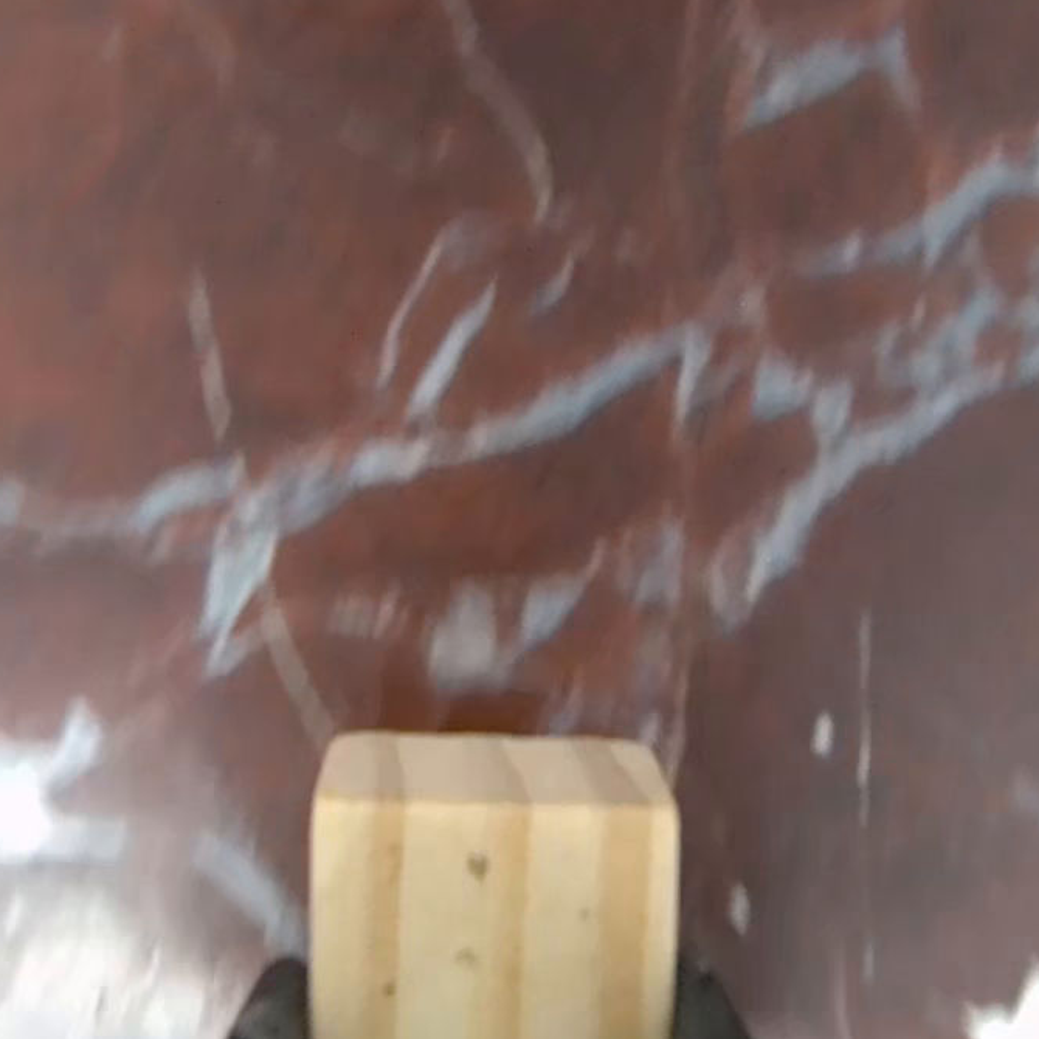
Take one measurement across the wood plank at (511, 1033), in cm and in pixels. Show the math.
Real size ≈ 2.8 cm
Endpoints: (312, 1033), (667, 1033)
Size in the image = 667 - 312 = 355 px
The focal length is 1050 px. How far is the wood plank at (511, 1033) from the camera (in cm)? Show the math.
Depth = focal length × real size / size in the image = 1050 × 2.8 / 355 = 8.3 cm
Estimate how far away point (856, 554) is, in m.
0.102
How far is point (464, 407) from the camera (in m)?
0.099
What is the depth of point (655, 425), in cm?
10.0
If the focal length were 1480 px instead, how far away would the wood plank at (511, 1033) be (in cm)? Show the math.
Depth = focal length × real size / size in the image = 1480 × 2.8 / 355 = 11.7 cm
